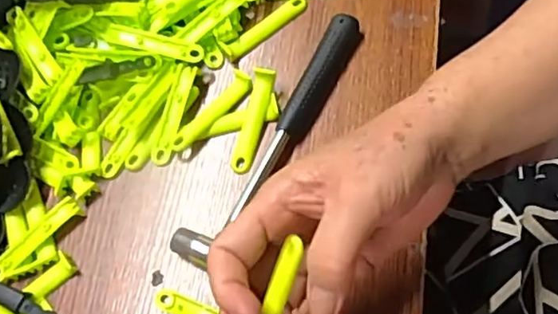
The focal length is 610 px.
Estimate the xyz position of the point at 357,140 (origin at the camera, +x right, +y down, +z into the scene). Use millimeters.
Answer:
(38, -8, 295)

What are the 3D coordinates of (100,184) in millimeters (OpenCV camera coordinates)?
(-130, 20, 441)

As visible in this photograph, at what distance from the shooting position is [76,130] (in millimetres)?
439

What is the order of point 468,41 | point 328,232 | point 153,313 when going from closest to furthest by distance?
1. point 328,232
2. point 153,313
3. point 468,41

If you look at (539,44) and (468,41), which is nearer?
(539,44)

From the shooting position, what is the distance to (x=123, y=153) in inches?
17.28

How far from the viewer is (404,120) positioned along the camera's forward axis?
0.30 meters

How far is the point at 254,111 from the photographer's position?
432 millimetres

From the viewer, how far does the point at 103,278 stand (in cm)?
40.7

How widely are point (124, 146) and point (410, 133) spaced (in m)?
0.23

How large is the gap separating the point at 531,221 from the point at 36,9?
0.41m

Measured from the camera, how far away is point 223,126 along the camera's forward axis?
1.439 ft

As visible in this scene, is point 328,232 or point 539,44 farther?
point 539,44

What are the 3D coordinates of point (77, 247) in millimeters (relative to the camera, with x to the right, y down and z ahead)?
(-140, 63, 421)

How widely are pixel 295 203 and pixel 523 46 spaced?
0.15m

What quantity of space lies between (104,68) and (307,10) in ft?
0.53

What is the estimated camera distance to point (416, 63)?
43.9 centimetres

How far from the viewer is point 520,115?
31.9cm

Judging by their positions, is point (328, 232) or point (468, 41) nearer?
point (328, 232)

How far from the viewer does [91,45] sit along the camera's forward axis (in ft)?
1.56

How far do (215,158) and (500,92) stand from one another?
0.671 ft

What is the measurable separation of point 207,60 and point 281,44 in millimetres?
58

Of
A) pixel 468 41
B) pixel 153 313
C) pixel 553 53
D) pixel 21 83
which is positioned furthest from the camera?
pixel 468 41
